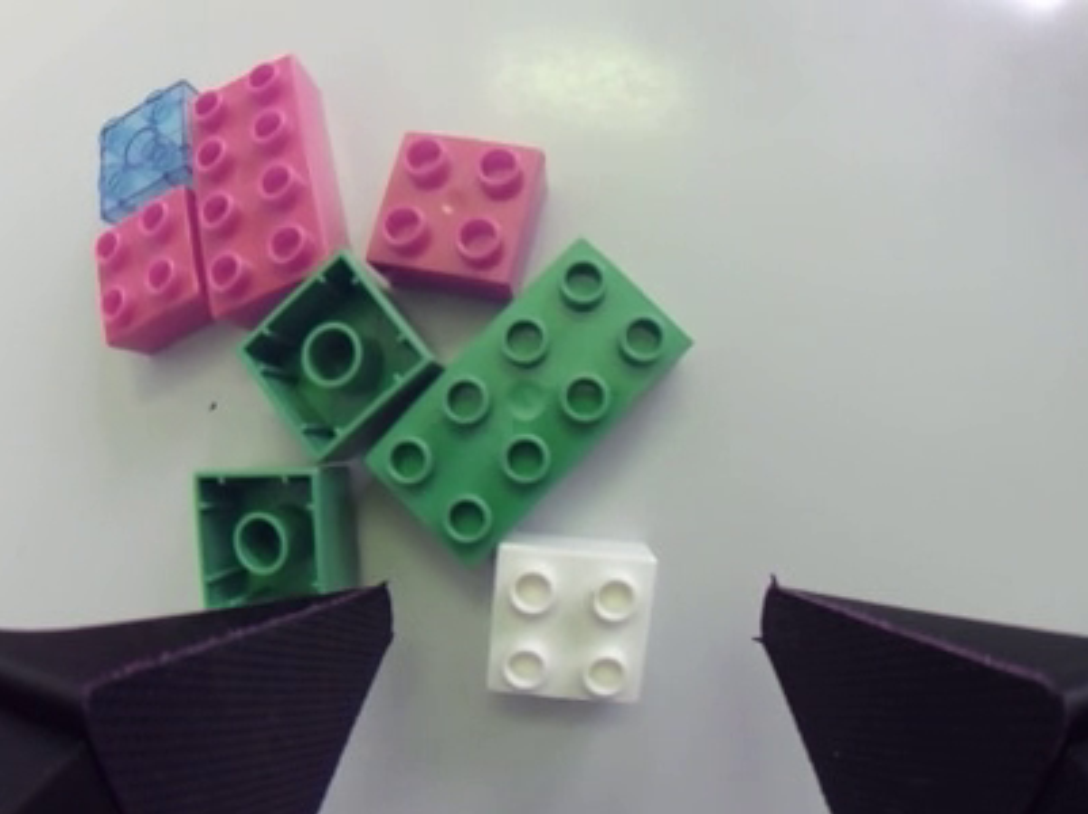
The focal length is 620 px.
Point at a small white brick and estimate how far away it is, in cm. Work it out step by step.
Position in the image: (576, 622)
Endpoints: (493, 612), (649, 624)
Size in pixels = √((649 - 493)² + (624 - 612)²) = 156 px
True size ≈ 3.1 cm
Distance = focal length × true size / size in pixels = 620 × 3.1 / 156 = 12.3 cm
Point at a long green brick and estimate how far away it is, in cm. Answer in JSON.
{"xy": [533, 400], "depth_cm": 11.7}
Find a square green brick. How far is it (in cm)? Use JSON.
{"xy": [335, 354], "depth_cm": 12.1}
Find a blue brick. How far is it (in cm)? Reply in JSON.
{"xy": [147, 150], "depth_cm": 11.9}
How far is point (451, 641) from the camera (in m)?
0.14
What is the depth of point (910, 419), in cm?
13.7
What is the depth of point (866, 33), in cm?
13.7
